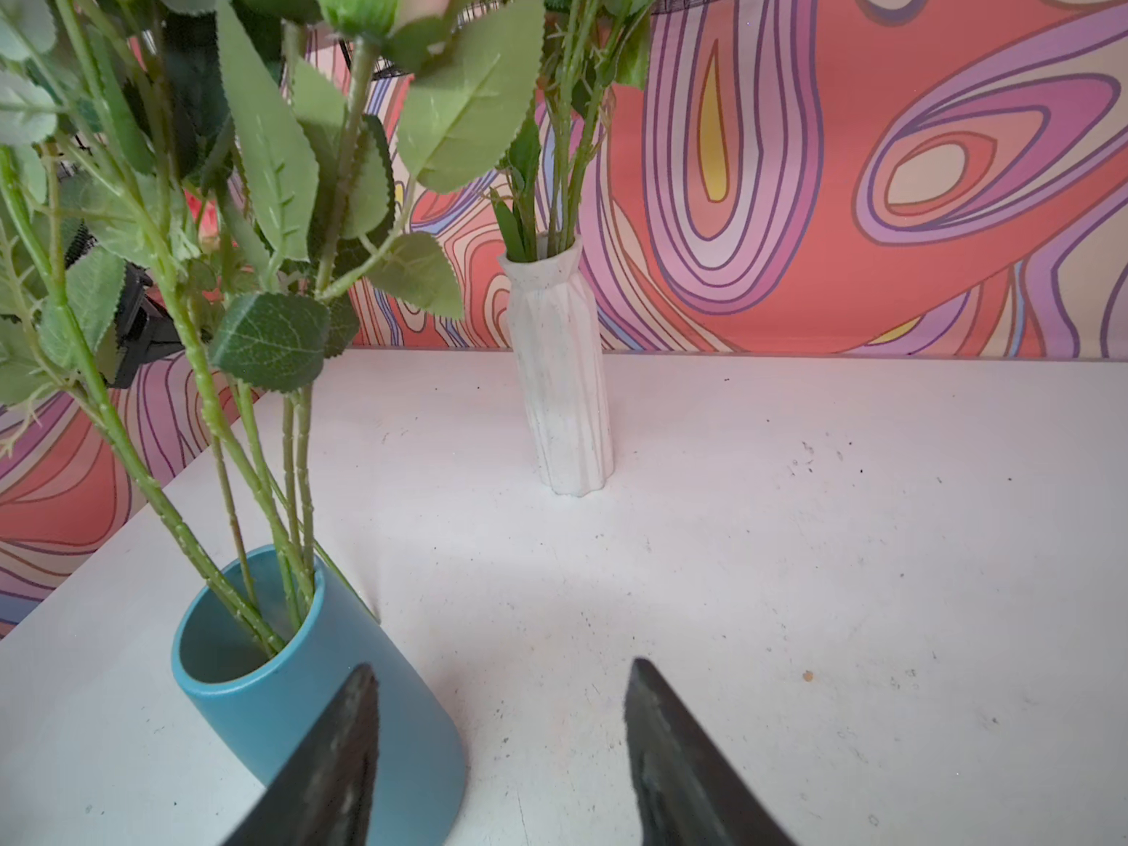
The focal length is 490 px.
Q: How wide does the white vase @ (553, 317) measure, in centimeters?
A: Roughly 7.4 cm
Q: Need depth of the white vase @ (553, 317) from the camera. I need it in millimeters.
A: Roughly 410 mm
